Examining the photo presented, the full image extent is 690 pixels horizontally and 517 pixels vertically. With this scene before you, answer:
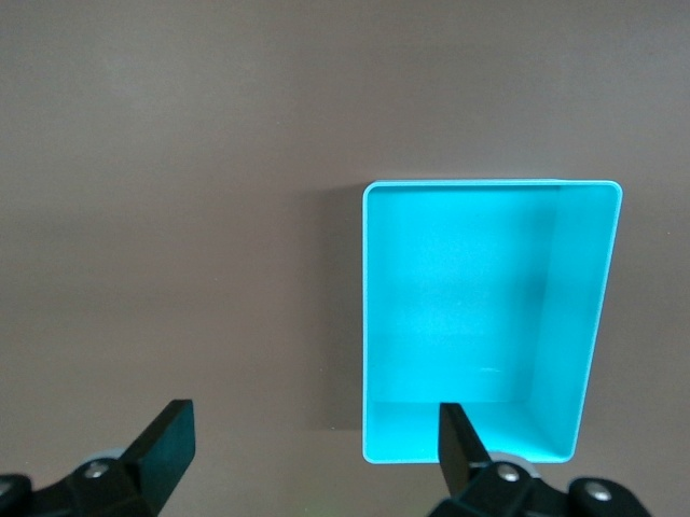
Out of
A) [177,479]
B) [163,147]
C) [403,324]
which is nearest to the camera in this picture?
[177,479]

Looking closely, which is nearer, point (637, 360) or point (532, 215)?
point (532, 215)

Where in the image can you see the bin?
(372, 324)

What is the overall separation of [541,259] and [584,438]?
0.917 feet

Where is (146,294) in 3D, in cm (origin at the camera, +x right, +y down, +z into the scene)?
(-25.6, 4.4, 52.8)

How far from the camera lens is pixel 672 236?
0.50 metres

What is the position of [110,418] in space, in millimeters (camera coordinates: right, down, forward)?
(-332, 222, 579)

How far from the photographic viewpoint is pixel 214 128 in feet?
1.55

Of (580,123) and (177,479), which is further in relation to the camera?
(580,123)

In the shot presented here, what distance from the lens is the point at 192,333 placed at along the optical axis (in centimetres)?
54.2

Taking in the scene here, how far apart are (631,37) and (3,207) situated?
742 millimetres

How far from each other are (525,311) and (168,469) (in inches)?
19.27

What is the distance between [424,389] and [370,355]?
0.09m

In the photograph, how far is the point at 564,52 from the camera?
44.7cm

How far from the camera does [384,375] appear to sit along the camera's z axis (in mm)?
554

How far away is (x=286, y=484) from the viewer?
60.7 centimetres

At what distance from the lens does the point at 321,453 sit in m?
0.59

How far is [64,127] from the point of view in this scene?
0.47 m
